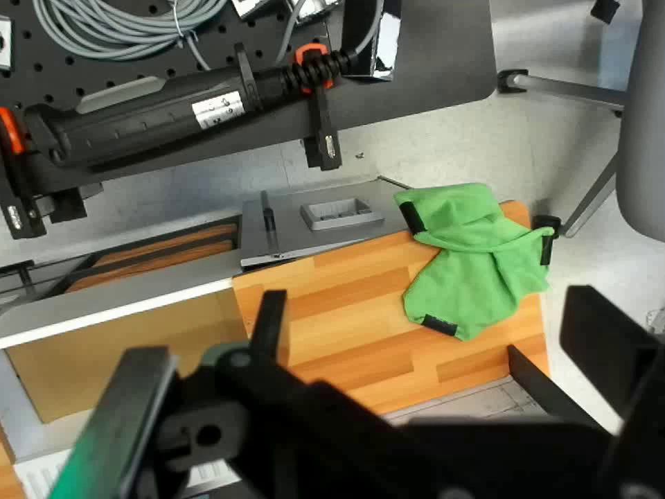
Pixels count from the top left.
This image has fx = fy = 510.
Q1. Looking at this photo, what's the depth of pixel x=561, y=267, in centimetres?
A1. 139

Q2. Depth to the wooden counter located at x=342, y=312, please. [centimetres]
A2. 67

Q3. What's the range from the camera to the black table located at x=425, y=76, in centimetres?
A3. 50

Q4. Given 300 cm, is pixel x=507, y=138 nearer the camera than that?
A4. yes

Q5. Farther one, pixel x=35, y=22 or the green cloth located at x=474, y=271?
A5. green cloth located at x=474, y=271

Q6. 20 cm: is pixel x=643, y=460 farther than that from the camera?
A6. no

